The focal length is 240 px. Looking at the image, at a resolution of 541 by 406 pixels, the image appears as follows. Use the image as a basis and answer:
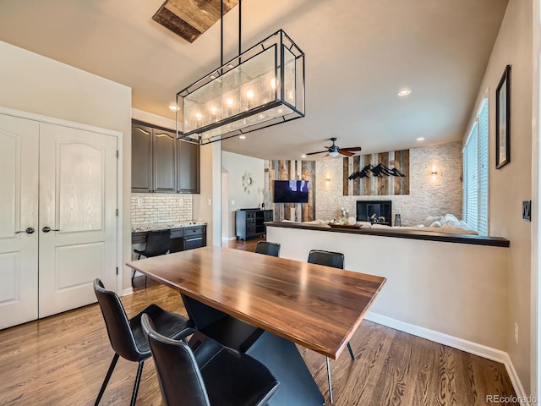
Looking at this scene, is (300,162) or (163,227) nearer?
(163,227)

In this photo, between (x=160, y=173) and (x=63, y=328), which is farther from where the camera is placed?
(x=160, y=173)

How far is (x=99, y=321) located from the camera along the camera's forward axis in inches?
96.6

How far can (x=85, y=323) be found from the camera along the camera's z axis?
242 cm

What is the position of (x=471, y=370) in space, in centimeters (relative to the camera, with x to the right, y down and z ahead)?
(148, 123, 175)

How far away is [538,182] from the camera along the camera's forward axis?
117 centimetres

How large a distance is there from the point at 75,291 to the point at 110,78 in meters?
2.55

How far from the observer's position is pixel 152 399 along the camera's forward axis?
1.50 metres

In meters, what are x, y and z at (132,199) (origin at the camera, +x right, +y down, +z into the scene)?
(-2.29, -0.06, 3.93)

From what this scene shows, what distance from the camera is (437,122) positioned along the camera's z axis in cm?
441

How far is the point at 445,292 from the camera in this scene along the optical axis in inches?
82.0

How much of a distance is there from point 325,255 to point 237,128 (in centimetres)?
139

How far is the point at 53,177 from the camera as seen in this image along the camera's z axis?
2555mm

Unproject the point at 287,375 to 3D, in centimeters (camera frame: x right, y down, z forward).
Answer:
(10, 98, 135)

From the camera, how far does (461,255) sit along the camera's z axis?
2004 mm

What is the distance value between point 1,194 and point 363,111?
462cm

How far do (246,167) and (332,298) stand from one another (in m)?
6.82

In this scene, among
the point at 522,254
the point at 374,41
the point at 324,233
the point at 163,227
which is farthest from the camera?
the point at 163,227

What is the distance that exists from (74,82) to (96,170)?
100 centimetres

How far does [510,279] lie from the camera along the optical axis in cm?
176

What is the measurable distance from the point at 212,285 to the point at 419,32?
2.68 metres

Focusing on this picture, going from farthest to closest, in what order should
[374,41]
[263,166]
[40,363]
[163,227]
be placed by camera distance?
1. [263,166]
2. [163,227]
3. [374,41]
4. [40,363]

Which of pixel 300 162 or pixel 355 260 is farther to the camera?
pixel 300 162
